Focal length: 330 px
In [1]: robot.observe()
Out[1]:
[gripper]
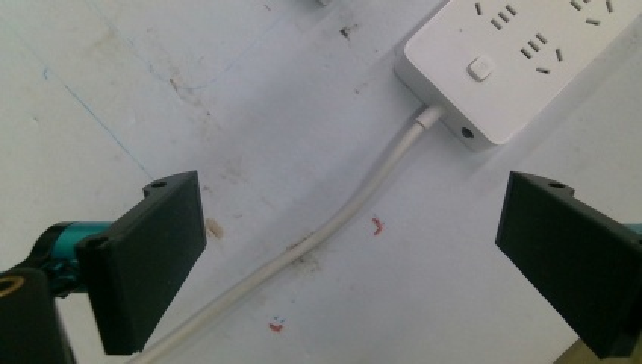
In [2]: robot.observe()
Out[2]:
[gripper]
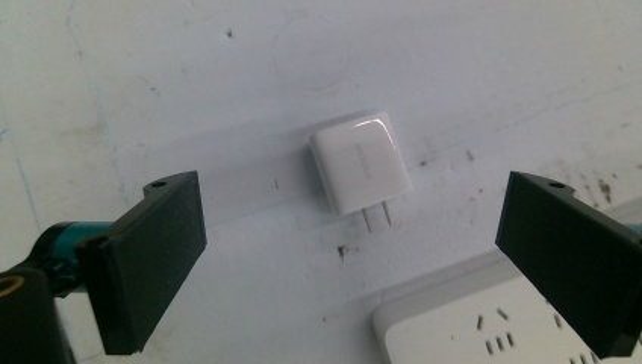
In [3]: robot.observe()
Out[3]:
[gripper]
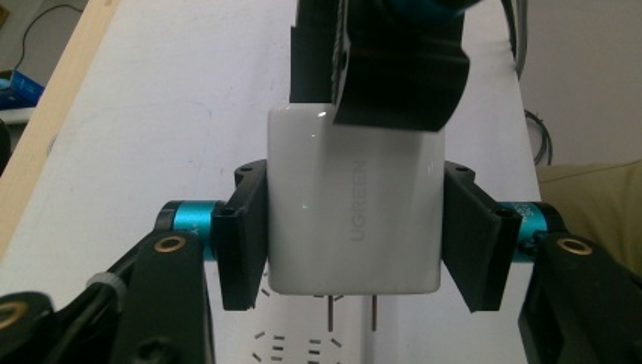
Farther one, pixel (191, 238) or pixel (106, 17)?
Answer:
pixel (106, 17)
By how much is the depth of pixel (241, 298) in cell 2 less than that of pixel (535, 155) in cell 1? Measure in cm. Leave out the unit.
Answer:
2.9
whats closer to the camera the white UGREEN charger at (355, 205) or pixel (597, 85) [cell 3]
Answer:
white UGREEN charger at (355, 205)
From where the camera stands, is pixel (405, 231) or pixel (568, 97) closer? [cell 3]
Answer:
pixel (405, 231)
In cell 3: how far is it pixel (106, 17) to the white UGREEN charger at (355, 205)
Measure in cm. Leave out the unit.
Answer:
56.4
